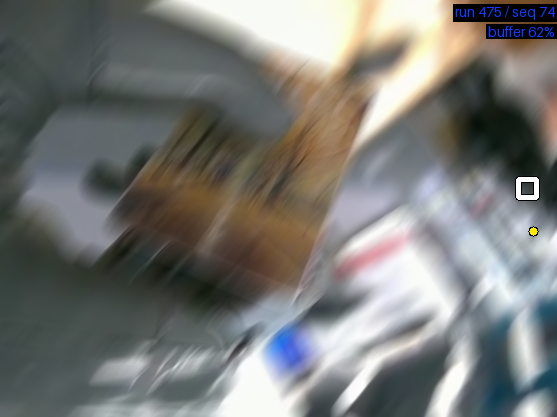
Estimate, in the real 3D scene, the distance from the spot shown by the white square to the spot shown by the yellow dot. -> about 0.23 m
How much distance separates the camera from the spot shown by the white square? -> about 1.67 m
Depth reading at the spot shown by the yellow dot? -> about 1.55 m
